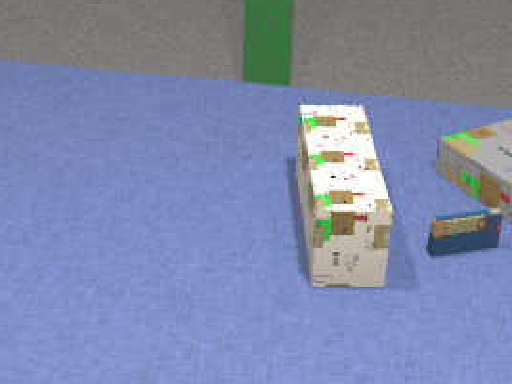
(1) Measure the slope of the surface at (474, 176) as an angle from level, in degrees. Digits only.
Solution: 90
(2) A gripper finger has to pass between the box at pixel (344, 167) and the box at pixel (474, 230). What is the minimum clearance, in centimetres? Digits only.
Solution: 4
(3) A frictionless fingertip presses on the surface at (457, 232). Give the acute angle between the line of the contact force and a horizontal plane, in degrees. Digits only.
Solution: 0
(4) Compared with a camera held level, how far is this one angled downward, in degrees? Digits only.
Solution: 29
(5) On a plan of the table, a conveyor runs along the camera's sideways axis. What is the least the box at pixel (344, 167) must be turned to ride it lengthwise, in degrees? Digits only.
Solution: 88
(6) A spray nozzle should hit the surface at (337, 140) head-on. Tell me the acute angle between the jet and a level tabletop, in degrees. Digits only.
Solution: 90
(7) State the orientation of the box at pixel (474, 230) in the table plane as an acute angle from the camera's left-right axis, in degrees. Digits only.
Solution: 16
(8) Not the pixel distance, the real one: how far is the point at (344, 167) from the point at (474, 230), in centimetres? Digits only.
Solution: 10
